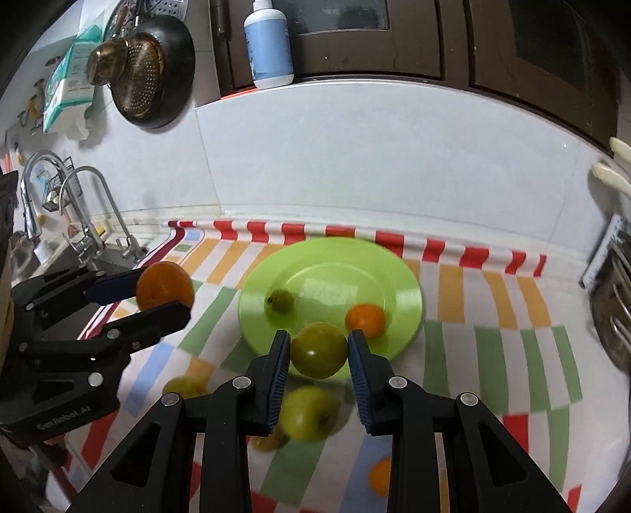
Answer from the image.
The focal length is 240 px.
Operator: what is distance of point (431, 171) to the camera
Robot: 27.4cm.
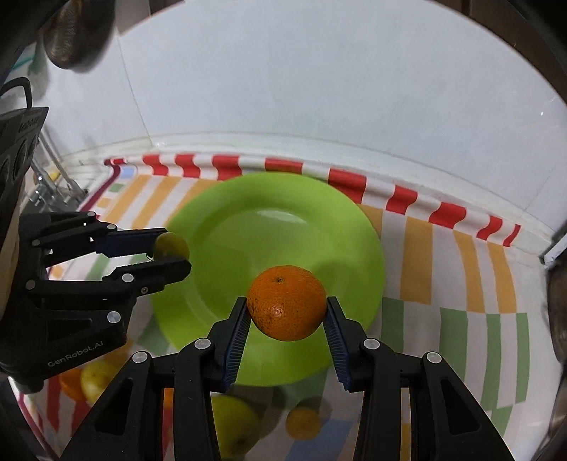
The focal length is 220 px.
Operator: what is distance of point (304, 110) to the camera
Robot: 19.4cm.
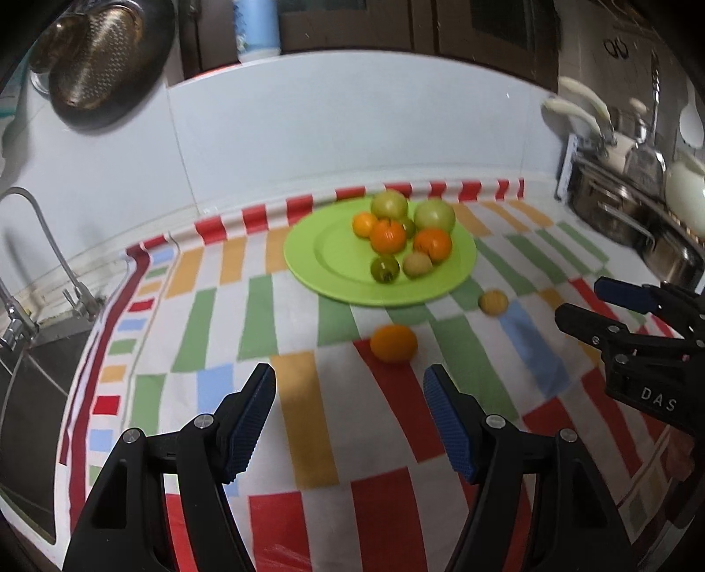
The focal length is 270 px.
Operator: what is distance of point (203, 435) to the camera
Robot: 6.6cm.
